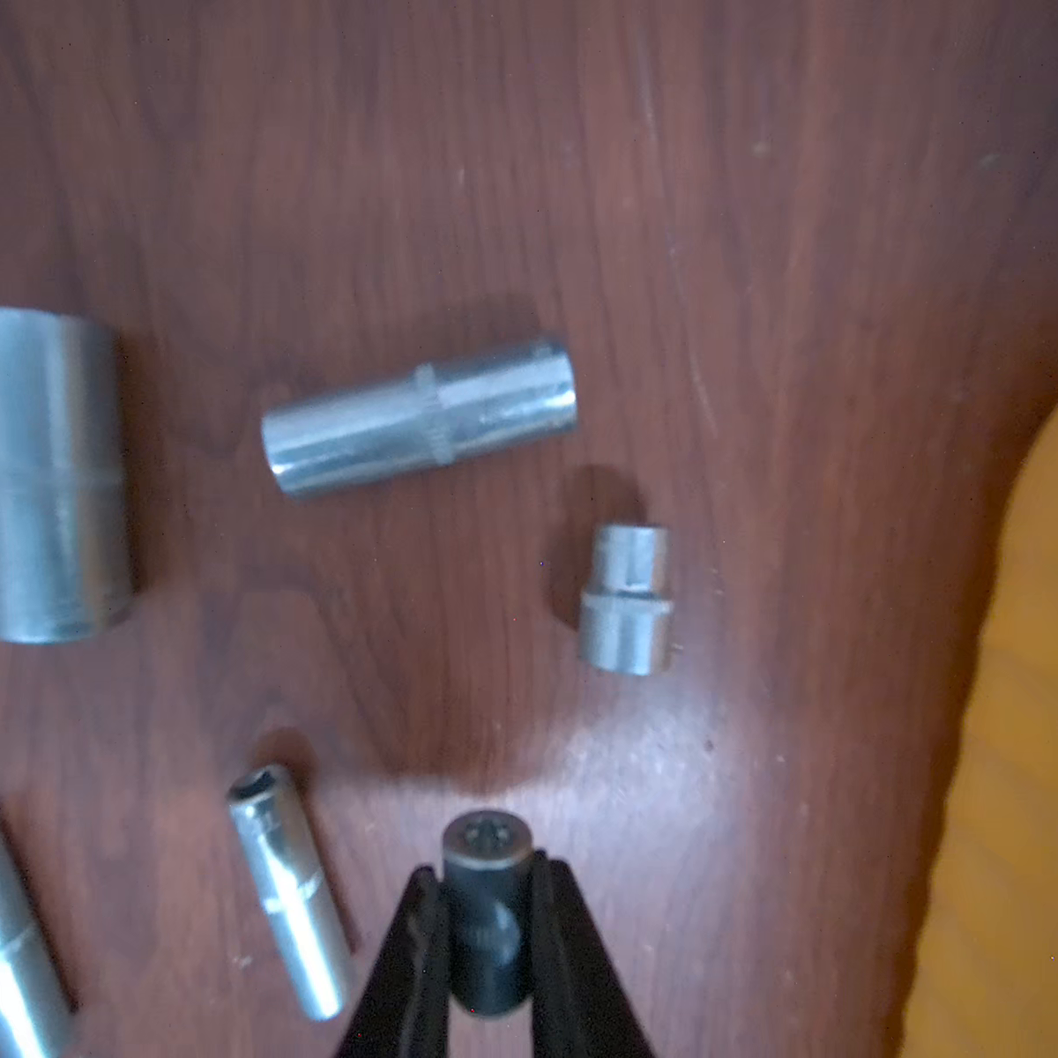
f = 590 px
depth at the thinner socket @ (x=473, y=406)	3.5 in
